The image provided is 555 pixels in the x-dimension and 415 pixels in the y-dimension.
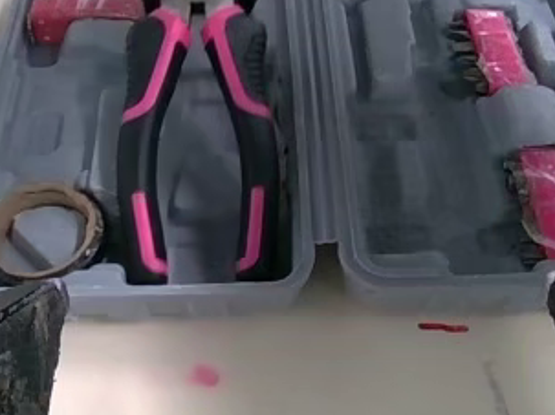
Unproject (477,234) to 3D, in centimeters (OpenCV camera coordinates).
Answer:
(6.8, 1.0, 24.5)

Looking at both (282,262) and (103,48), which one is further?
(103,48)

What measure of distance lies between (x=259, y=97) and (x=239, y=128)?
1.3 cm

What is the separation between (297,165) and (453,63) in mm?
88

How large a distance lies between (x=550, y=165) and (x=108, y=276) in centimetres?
15.0

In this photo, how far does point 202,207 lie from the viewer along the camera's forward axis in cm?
25.1

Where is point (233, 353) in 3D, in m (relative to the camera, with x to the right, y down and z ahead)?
(-0.013, 0.046, 0.225)

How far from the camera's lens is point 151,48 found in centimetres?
23.9

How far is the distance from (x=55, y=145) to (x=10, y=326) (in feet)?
0.638

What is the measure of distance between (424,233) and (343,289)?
0.035 metres

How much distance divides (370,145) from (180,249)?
0.270ft

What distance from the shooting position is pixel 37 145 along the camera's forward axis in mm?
265

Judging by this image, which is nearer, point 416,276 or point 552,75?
point 416,276

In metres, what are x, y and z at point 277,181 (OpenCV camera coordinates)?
(0.001, -0.008, 0.235)

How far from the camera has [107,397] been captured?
0.216 metres

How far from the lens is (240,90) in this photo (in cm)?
23.8

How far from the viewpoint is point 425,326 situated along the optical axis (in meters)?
0.232

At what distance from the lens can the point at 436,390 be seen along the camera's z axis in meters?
0.221

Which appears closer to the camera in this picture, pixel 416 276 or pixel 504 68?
pixel 416 276

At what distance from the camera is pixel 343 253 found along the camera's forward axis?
22.4 centimetres

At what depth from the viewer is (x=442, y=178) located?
262 mm
